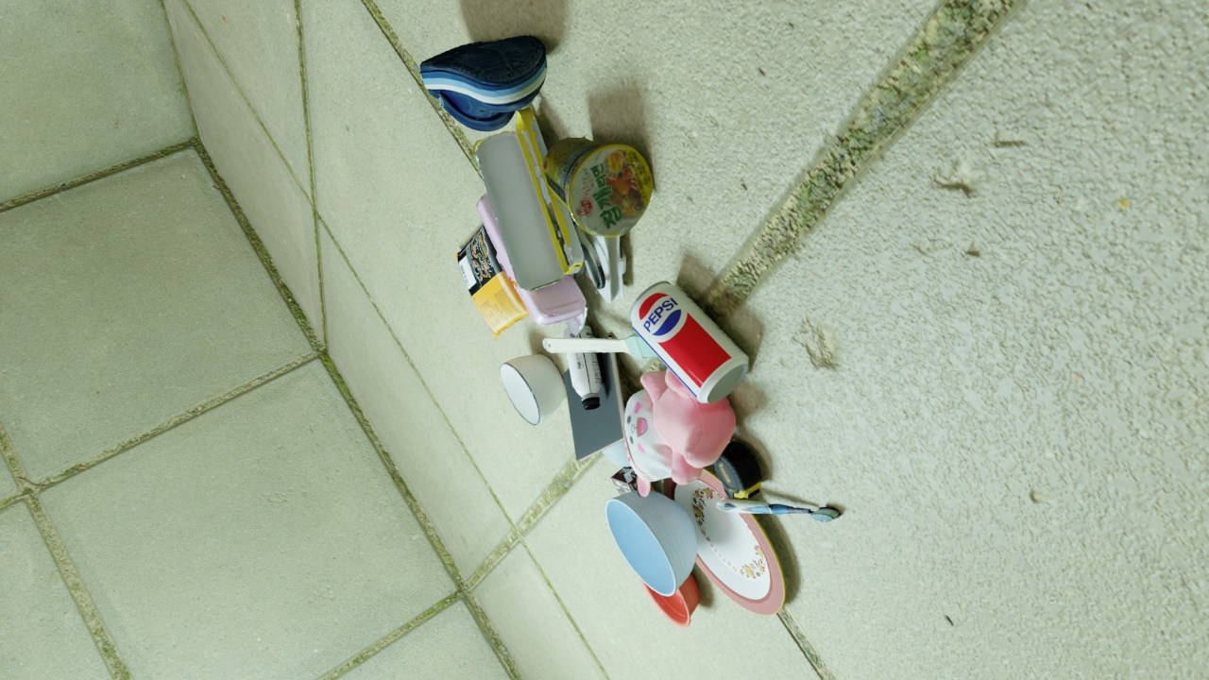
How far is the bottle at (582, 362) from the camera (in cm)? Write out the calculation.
Edges: (575, 322), (592, 410)
Physical size parallel to the image plane ~ 12.3 cm
Apparent size = sqrt((592 - 575)**2 + (410 - 322)**2) = 90 px
Focal length ~ 870 px
Distance = focal length * physical size / apparent size = 870 * 12.3 / 90 = 118.9 cm
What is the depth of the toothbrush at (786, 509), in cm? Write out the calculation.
Edges: (715, 505), (841, 515)
Physical size parallel to the image plane ~ 14.3 cm
Apparent size = sqrt((841 - 715)**2 + (515 - 505)**2) = 126 px
Distance = focal length * physical size / apparent size = 870 * 14.3 / 126 = 98.7 cm
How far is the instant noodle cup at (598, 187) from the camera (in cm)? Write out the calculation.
Edges: (548, 183), (653, 183)
Physical size parallel to the image plane ~ 11.5 cm
Apparent size = 653 - 548 = 105 px
Distance = focal length * physical size / apparent size = 870 * 11.5 / 105 = 95.3 cm
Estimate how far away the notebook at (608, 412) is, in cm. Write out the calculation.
Edges: (596, 354), (611, 445)
Physical size parallel to the image plane ~ 13.2 cm
Apparent size = sqrt((611 - 596)**2 + (445 - 354)**2) = 92 px
Distance = focal length * physical size / apparent size = 870 * 13.2 / 92 = 124.8 cm
